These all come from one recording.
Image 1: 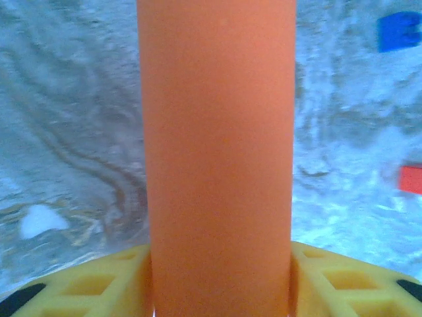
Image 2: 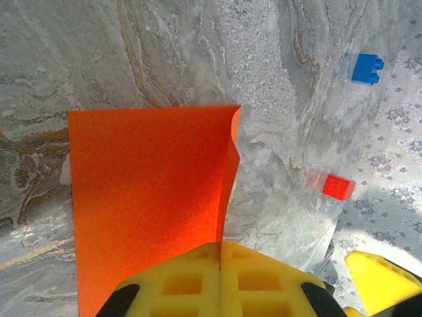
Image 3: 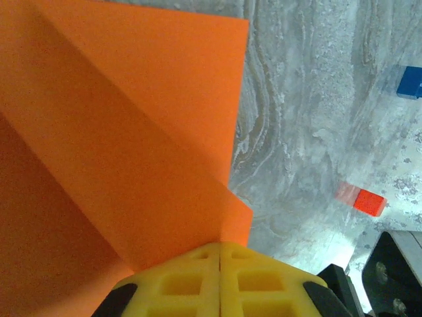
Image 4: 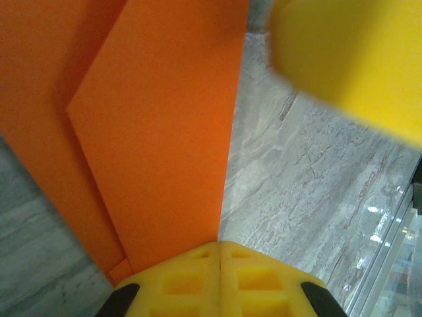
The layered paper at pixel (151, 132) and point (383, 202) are 23.5 centimetres apart.
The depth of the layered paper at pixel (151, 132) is 6.6 centimetres.
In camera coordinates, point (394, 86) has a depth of 4.1 centimetres.
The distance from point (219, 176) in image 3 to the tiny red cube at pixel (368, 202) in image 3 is 33.0 centimetres.
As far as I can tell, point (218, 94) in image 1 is 5.8 centimetres from the camera.
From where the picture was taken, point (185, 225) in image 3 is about 8.9 centimetres away.
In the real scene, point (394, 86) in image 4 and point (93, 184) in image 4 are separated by 6.2 centimetres, point to point.
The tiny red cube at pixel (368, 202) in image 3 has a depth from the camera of 35.8 centimetres.
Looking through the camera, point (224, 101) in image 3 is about 9.8 centimetres away.
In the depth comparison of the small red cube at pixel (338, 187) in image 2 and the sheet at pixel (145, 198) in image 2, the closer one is the sheet.
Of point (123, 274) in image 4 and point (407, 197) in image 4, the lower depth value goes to point (123, 274) in image 4.
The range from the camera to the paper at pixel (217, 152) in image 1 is 6.0 centimetres.
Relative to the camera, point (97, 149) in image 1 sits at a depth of 14.7 centimetres.
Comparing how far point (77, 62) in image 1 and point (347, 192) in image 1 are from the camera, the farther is point (347, 192) in image 1.
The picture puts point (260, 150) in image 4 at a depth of 10.2 centimetres.
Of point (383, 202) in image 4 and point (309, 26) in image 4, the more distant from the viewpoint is point (383, 202) in image 4.
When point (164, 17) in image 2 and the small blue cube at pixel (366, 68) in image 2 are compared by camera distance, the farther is the small blue cube at pixel (366, 68) in image 2.
